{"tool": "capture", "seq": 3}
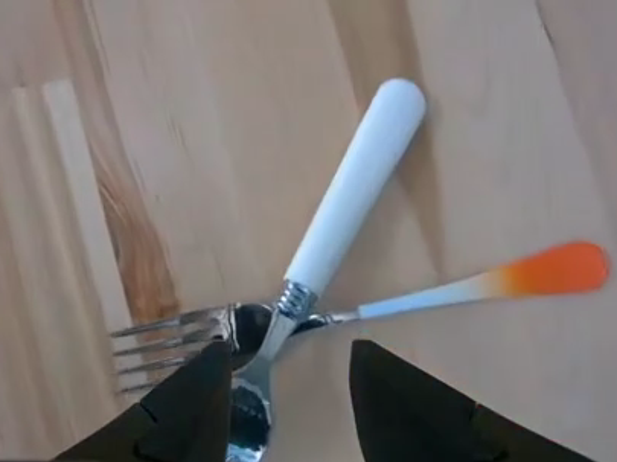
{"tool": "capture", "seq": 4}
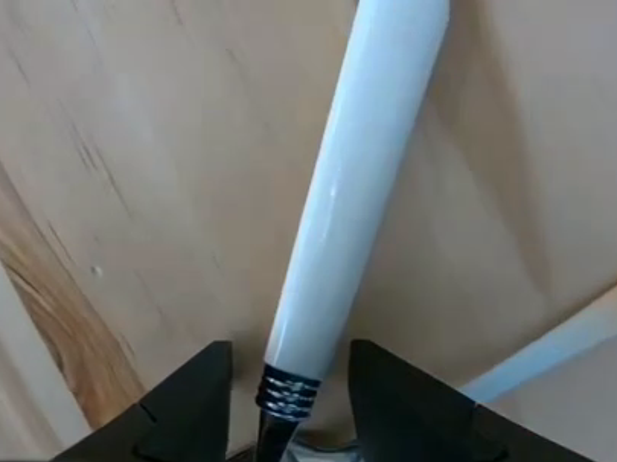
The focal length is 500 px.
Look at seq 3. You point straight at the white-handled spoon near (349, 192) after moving 2.0 centimeters to the right and 2.8 centimeters up.
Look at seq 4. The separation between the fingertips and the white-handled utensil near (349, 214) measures 3.7 centimeters.
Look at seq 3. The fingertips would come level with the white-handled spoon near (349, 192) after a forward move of 5.9 centimeters.
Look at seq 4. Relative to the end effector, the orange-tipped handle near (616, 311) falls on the right.
